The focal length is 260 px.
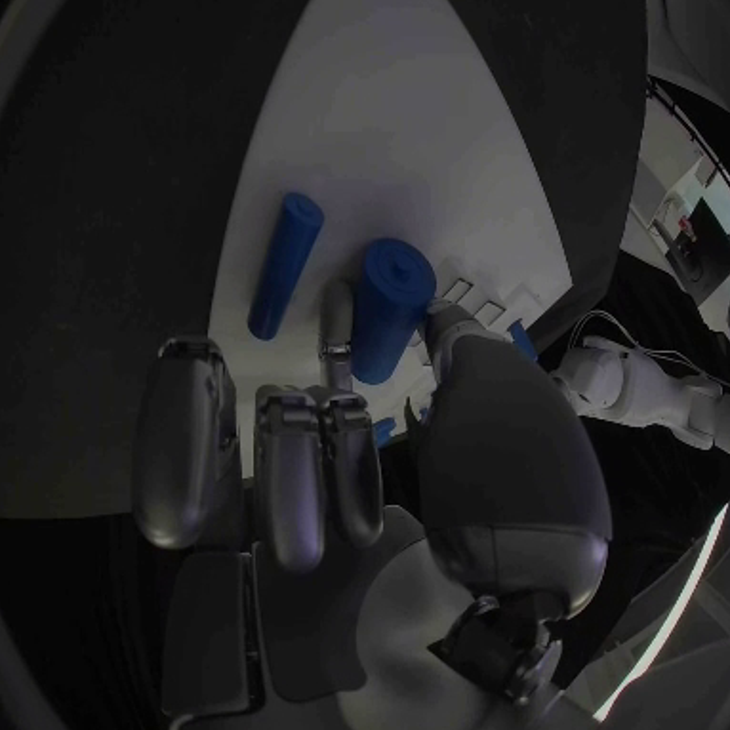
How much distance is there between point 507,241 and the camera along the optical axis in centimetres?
14.4

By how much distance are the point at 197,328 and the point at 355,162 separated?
9.1cm

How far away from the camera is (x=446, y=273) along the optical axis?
0.145 m

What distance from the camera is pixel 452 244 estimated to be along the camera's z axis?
0.419ft

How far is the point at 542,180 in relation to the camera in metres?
0.111

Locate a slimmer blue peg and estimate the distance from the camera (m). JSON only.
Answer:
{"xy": [283, 260], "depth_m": 0.079}

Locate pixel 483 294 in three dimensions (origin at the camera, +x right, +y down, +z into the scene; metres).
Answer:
(0.077, -0.037, 0.154)

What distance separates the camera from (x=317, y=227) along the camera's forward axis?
0.245 ft

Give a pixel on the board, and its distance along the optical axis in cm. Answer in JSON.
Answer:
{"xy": [408, 115], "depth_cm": 6.9}

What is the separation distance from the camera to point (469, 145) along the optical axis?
84 mm

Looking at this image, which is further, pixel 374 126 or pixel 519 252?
pixel 519 252

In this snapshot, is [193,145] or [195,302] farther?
[195,302]

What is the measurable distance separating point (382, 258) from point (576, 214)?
185 millimetres

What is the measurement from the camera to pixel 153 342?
0.100 m

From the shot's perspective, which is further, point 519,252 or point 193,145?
point 519,252

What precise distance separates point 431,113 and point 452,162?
0.023m

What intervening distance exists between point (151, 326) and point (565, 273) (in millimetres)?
356

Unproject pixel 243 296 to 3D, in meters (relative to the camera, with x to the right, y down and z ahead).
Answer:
(-0.052, -0.023, 0.101)

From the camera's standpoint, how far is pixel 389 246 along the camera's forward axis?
10.3cm
